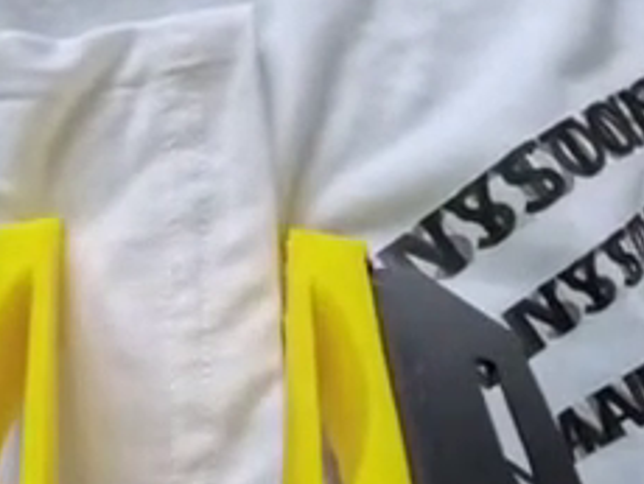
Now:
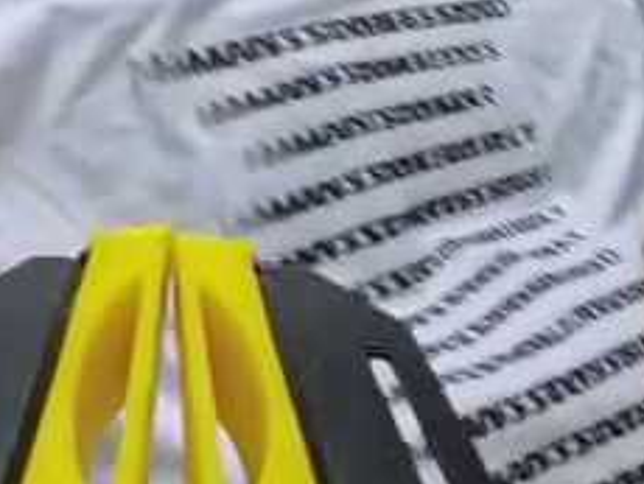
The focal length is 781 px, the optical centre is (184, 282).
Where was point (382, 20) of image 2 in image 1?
out of view
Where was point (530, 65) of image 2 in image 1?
out of view
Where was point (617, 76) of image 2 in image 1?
out of view
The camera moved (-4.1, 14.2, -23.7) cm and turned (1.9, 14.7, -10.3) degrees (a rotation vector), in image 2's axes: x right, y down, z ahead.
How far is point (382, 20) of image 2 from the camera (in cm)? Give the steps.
Same point in image 1: out of view, so can't triangulate
Estimated depth: about 47.0 cm
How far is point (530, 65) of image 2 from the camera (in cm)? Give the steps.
Same point in image 1: out of view, so can't triangulate
Estimated depth: about 51.2 cm
